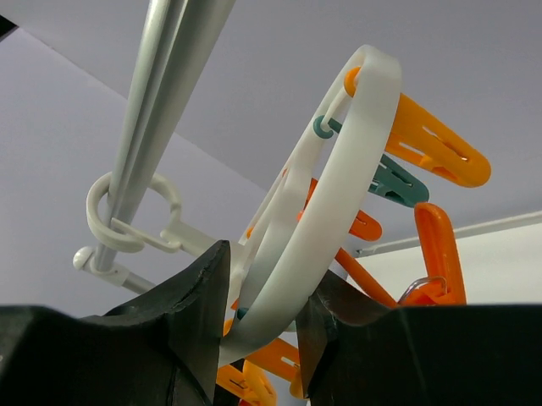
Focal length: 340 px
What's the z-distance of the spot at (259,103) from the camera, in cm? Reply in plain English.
The spot at (259,103) lies at roughly 61.6 centimeters from the camera.
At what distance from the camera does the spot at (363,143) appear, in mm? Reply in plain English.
Seen from the camera, the spot at (363,143) lies at a depth of 90 millimeters.
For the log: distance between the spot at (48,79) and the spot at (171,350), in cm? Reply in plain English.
The Euclidean distance from the spot at (48,79) to the spot at (171,350) measures 83.0 centimeters.
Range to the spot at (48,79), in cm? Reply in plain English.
Relative to the camera, the spot at (48,79) sits at a depth of 69.4 centimeters.
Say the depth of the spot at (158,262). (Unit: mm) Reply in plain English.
Looking through the camera, the spot at (158,262) is about 688 millimeters away.
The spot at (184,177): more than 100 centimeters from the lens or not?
No.
